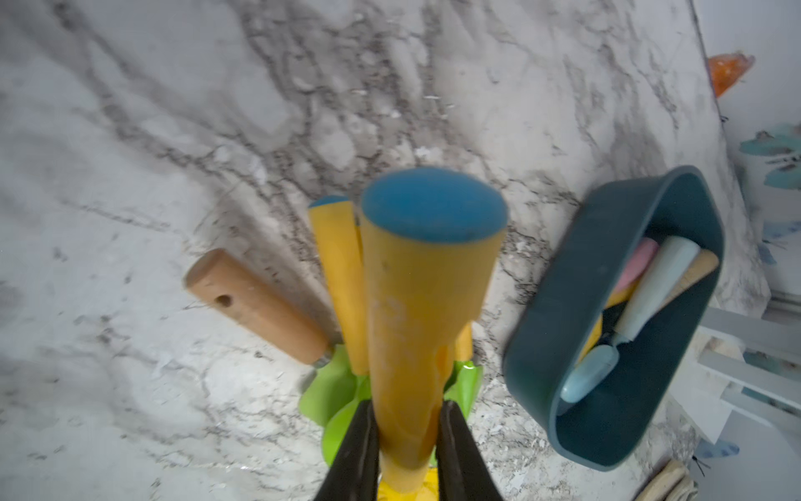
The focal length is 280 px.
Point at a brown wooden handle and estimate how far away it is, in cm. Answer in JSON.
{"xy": [223, 284], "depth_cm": 12.8}
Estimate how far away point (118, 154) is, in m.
0.133
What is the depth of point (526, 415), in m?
0.299
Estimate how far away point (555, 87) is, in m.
0.235
